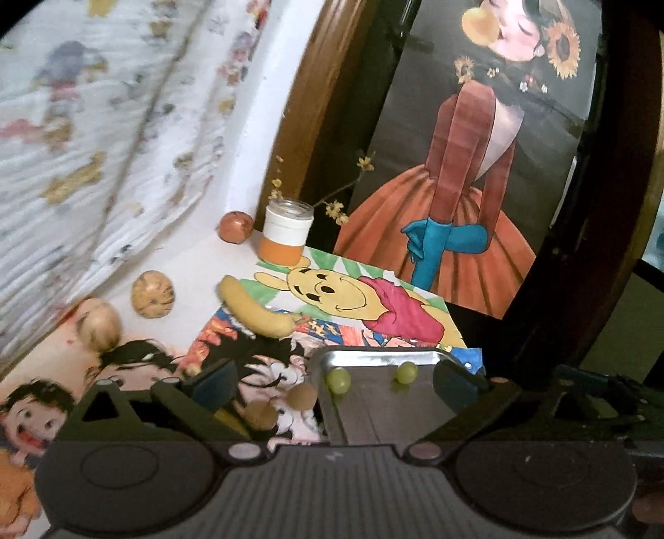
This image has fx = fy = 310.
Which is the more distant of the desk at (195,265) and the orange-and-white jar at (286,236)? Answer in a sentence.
The orange-and-white jar, it's more distant.
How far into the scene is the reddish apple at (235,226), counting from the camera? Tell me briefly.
About 53.6 centimeters.
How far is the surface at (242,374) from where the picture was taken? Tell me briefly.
Looks like 28.7 centimeters.
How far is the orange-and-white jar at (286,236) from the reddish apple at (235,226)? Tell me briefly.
Around 10.8 centimeters, point to point.
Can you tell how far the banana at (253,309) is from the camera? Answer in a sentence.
It's 34.7 centimeters away.
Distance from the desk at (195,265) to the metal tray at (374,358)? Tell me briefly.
29.6 centimeters
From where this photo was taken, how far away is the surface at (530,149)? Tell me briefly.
Roughly 68.0 centimeters.
